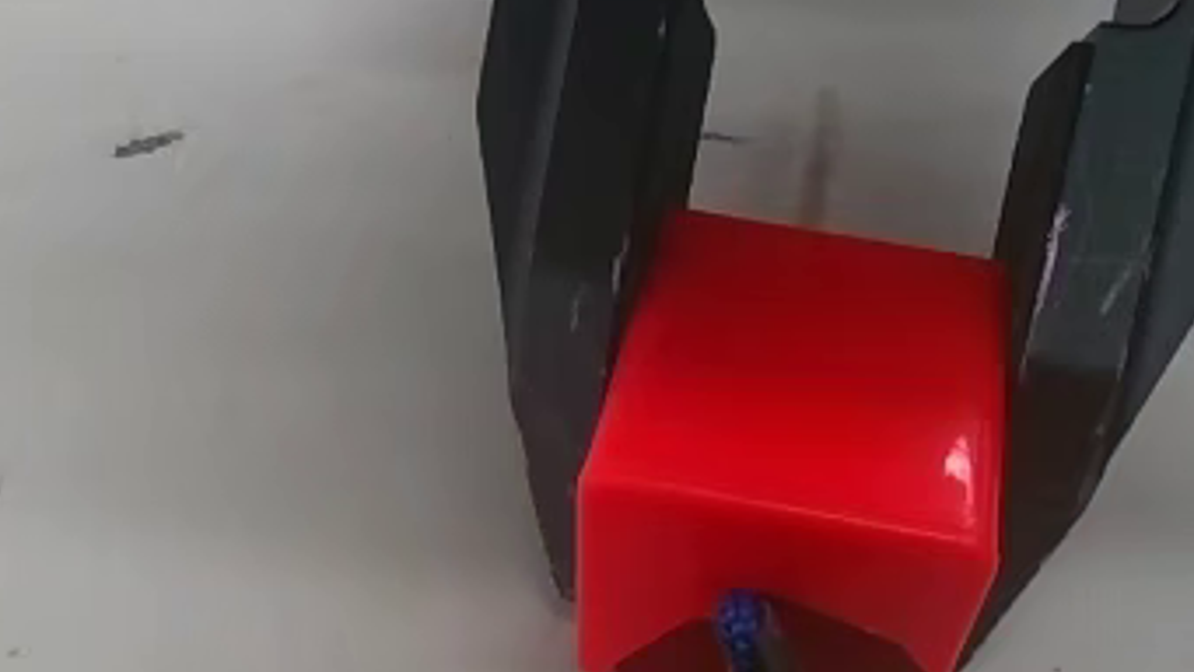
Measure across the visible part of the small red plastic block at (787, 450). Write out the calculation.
Physical size ≈ 2.9 cm
Edge pixels: (594, 444), (1000, 458)
Apparent size = √((1000 - 594)² + (458 - 444)²) = 406 px
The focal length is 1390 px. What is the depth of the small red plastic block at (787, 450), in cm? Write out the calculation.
Depth = focal length · physical size / apparent size = 1390 · 2.9 / 406 = 9.9 cm
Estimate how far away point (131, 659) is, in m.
0.12
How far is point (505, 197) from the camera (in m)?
0.11
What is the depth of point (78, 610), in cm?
11.9
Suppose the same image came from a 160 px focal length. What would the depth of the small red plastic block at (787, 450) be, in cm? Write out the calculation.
Depth = focal length · physical size / apparent size = 160 · 2.9 / 406 = 1.1 cm
